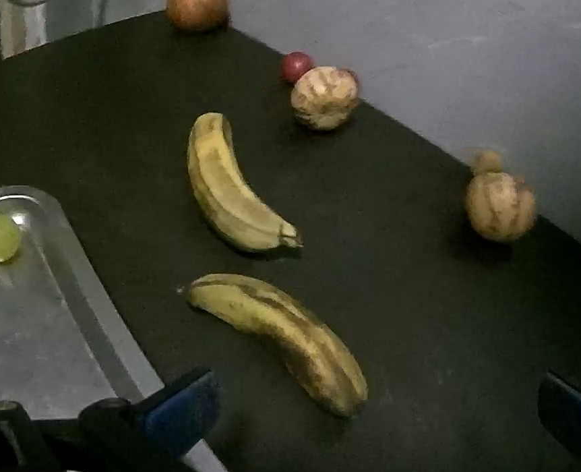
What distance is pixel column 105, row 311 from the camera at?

9.6 inches

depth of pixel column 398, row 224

13.7 inches

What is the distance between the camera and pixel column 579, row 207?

14.4 inches

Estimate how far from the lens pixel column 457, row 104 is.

15.8 inches

